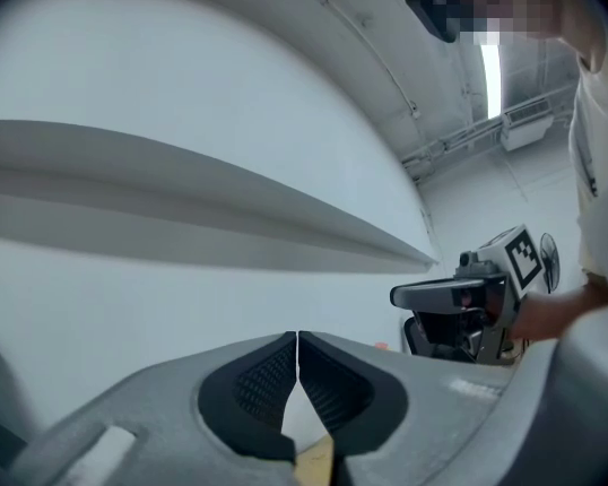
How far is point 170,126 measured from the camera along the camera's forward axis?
0.698 ft

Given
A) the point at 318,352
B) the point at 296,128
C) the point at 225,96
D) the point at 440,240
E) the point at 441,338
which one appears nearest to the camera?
the point at 318,352

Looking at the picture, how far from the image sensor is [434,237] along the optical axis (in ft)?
8.64

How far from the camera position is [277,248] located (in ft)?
1.66

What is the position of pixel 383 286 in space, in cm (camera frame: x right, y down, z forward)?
(47.6, 25.8, 94.7)

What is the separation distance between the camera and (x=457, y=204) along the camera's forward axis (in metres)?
2.51

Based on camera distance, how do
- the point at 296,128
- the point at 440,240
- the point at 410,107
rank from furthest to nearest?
the point at 440,240
the point at 410,107
the point at 296,128

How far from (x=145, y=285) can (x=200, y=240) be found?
15.4cm

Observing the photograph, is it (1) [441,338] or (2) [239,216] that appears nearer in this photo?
(1) [441,338]

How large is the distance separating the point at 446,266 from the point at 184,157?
3650 millimetres

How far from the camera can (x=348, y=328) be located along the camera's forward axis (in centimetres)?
62.5

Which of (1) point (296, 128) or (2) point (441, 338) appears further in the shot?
(1) point (296, 128)

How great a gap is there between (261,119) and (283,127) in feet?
0.24

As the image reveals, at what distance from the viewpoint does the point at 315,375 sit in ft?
0.27

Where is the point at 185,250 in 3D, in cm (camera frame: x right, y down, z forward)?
(-25.9, 1.5, 32.9)

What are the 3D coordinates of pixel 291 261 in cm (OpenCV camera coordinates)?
(-4.1, 5.8, 52.6)

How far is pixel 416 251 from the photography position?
4.100 feet

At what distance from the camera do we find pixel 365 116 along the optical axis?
164.5 cm

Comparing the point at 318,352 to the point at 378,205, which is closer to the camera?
the point at 318,352

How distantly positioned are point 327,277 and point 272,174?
1.376 feet

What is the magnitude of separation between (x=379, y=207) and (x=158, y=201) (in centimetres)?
81.7

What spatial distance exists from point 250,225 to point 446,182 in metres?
3.82

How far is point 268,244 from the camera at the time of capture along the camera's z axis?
48.8 centimetres
